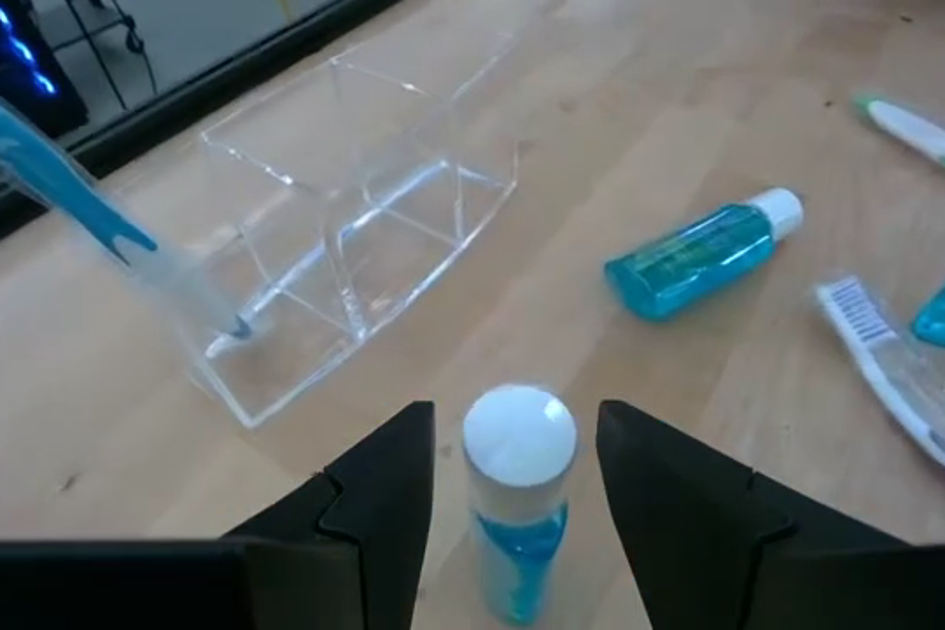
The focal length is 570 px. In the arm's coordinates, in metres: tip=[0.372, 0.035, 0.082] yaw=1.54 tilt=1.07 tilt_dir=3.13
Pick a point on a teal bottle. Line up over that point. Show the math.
Teal bottle: pixel (688, 263)
Spot straight below the gripper: (513, 419)
Error right in the image: about 0.080 m
Error up in the image: about 0.112 m
Image right, in the arm's axes = (cos(yaw), sin(yaw)) = (cos(1.54), sin(1.54)) = (0.031, 1.000)
Image up, in the arm's axes = (-sin(yaw), cos(yaw)) = (-1.000, 0.031)
Move = error right * image right + error up * image up = 0.080 * (0.031, 1.000) + 0.112 * (-1.000, 0.031) = (-0.110, 0.083) m
New position = tip + move = (0.372, 0.035) + (-0.110, 0.083) = (0.262, 0.118) m
Length of the move = sqrt((-0.110)^2 + 0.083^2) = 0.138 m
Lined up already (within 0.02 m)? 0.138 >= 0.02, so no
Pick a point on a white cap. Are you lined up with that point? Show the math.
White cap: pixel (777, 202)
Spot straight below the gripper: (513, 419)
Error right in the image: about 0.126 m
Error up in the image: about 0.145 m
Image right, in the arm's axes = (cos(yaw), sin(yaw)) = (cos(1.54), sin(1.54)) = (0.031, 1.000)
Image up, in the arm's axes = (-sin(yaw), cos(yaw)) = (-1.000, 0.031)
Move = error right * image right + error up * image up = 0.126 * (0.031, 1.000) + 0.145 * (-1.000, 0.031) = (-0.141, 0.130) m
New position = tip + move = (0.372, 0.035) + (-0.141, 0.130) = (0.231, 0.165) m
Length of the move = sqrt((-0.141)^2 + 0.130^2) = 0.192 m
Lined up (within 0.02 m)? 0.192 >= 0.02, so no
